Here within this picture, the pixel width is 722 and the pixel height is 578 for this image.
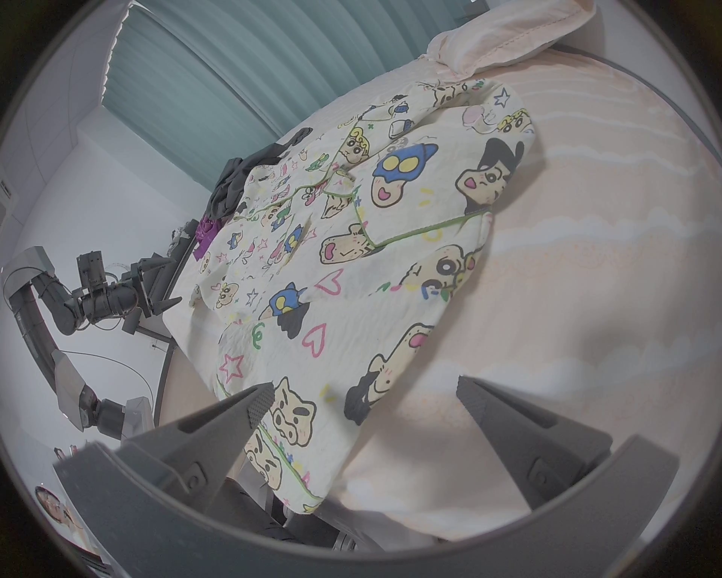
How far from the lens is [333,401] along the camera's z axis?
0.093 meters

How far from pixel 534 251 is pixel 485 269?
1.16 inches

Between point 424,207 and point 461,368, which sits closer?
point 461,368

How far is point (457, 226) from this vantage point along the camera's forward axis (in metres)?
0.104

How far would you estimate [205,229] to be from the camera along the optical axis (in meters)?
0.579

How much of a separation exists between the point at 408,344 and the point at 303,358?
67 mm

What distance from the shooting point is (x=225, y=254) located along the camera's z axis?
355 mm

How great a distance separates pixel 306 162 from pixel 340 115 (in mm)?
298

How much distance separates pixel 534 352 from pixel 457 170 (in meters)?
0.103

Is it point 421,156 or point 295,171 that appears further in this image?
point 295,171

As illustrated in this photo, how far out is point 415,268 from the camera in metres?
0.098

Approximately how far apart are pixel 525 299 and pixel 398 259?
72mm

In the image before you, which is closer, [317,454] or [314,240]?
[317,454]

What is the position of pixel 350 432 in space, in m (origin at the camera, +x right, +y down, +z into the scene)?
(-0.006, 0.071, 0.083)

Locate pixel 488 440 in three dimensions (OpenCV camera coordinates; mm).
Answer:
(52, 62, 58)

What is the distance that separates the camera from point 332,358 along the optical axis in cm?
10.1

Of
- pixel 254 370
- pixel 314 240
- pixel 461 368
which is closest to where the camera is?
pixel 461 368

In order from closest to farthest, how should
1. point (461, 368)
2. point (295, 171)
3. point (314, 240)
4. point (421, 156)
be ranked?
point (461, 368) → point (421, 156) → point (314, 240) → point (295, 171)

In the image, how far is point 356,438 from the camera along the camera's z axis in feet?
0.270

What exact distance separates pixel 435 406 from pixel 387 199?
12.5cm

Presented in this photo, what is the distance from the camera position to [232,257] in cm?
34.4

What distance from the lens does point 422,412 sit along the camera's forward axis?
0.267 feet

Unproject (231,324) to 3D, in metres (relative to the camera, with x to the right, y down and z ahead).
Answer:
(-0.126, 0.034, 0.163)
